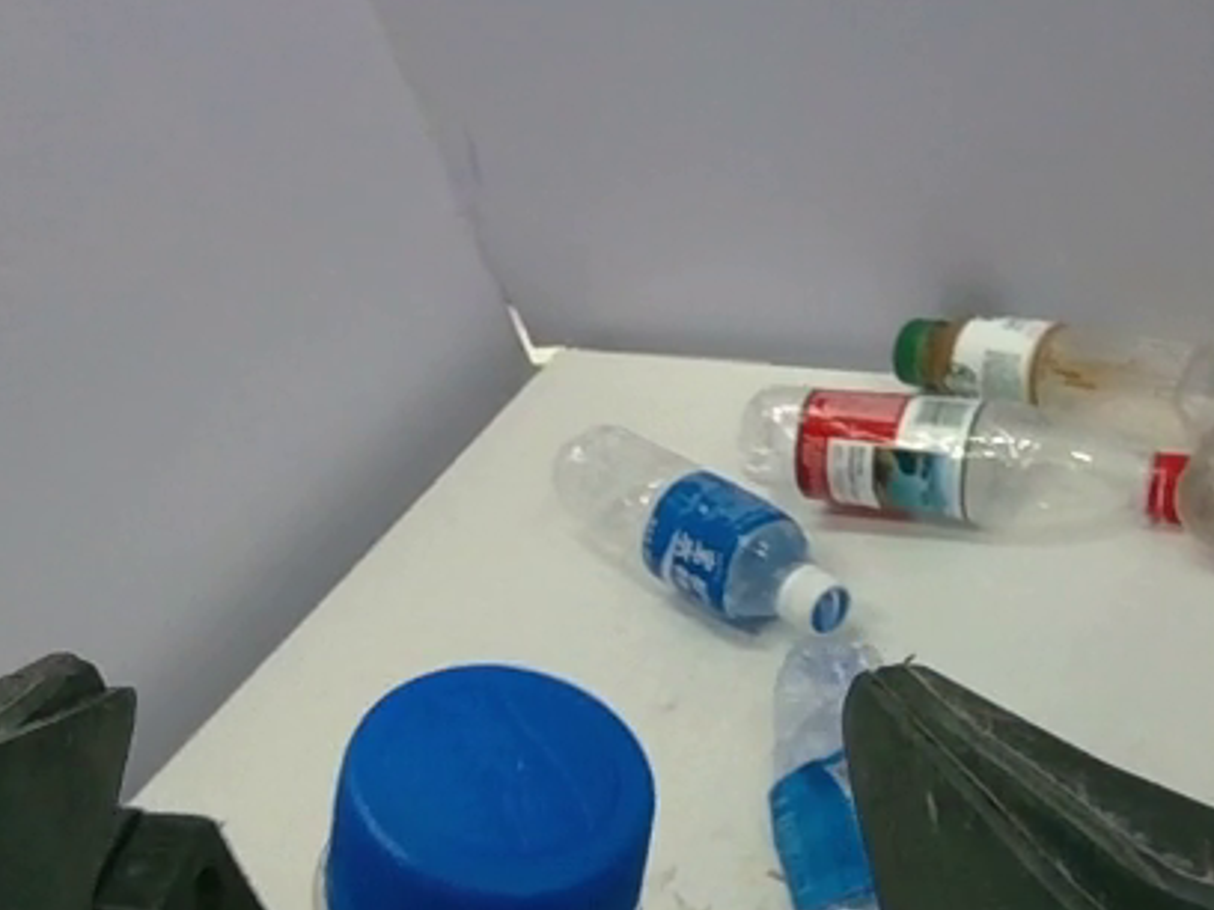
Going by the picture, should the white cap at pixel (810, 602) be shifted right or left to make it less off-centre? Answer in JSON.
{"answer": "left"}
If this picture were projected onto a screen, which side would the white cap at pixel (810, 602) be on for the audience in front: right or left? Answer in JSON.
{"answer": "right"}
